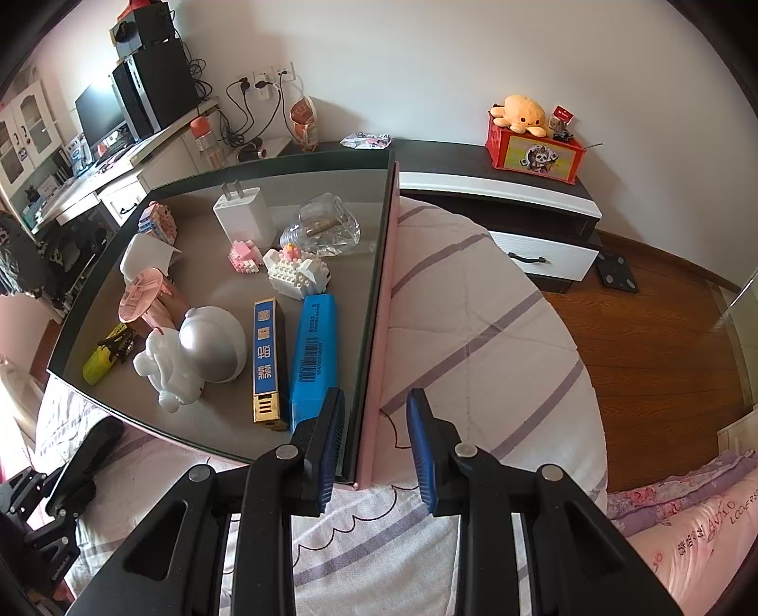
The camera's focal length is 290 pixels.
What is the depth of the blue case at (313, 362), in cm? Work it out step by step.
True size ≈ 2.5 cm
Edge pixels: (293, 362), (337, 363)
Apparent size = √((337 - 293)² + (363 - 362)²) = 44 px
Depth = focal length · true size / apparent size = 290 · 2.5 / 44 = 16.5 cm
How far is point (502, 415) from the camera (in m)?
0.149
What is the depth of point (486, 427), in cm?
14.7
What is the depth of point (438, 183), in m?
0.795
